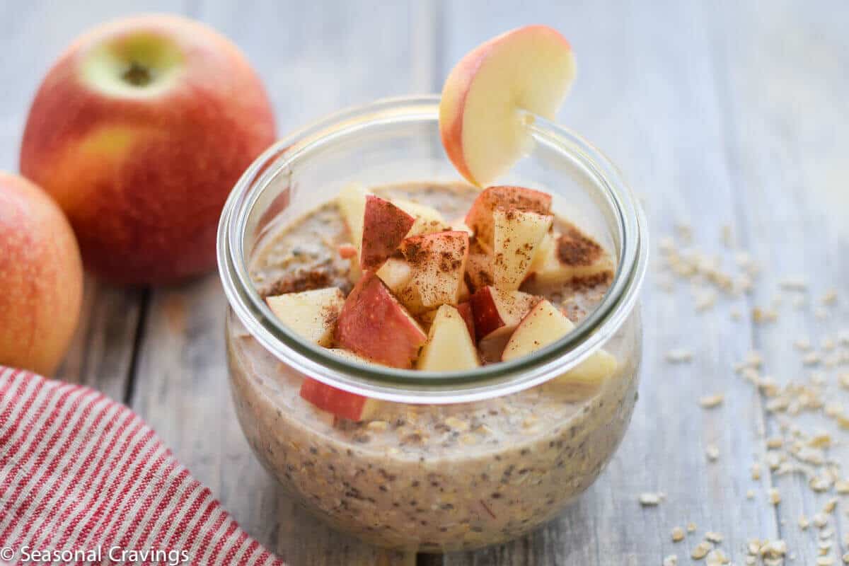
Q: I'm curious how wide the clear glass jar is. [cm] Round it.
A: roughly 10 cm
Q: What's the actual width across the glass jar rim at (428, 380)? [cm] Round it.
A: roughly 10 cm
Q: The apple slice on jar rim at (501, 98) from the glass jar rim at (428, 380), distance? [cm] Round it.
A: roughly 9 cm
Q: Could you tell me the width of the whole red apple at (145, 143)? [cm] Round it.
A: roughly 8 cm
